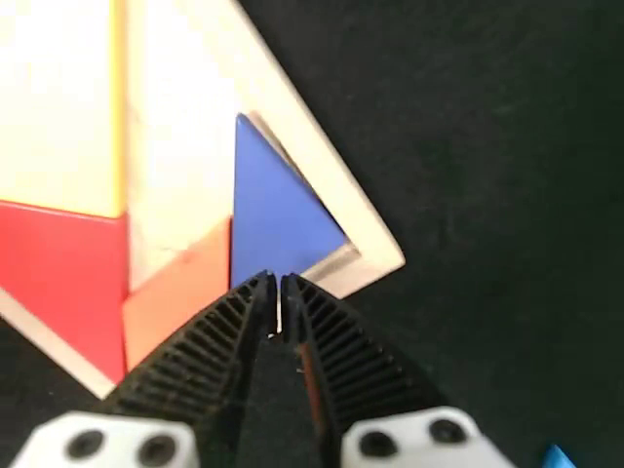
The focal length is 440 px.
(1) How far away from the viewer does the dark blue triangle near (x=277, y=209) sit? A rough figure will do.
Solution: About 14 cm
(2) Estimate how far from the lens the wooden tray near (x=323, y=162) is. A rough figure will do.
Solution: About 13 cm
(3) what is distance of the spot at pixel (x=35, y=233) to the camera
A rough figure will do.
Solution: About 14 cm
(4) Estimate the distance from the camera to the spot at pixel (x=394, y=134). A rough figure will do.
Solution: About 13 cm
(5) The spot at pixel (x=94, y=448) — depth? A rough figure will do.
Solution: About 8 cm
